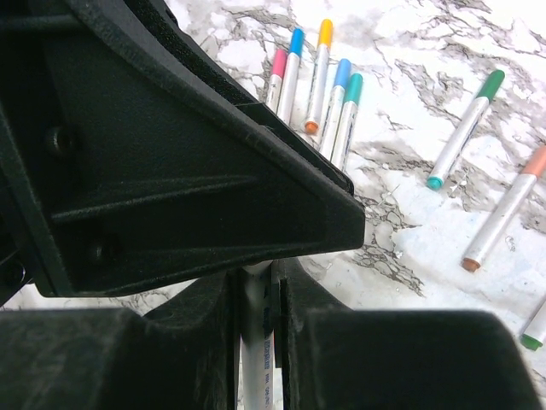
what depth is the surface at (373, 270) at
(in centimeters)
Roughly 28.5 cm.
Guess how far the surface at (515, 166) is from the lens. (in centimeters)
I'd say 28.3 cm.
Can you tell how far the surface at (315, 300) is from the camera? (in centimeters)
The camera is 8.3 cm from the surface at (315, 300).
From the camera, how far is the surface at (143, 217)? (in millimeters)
Maybe 89 mm.
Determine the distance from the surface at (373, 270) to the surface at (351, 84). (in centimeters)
Around 17.5 cm, point to point.
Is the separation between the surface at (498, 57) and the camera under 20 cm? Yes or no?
no
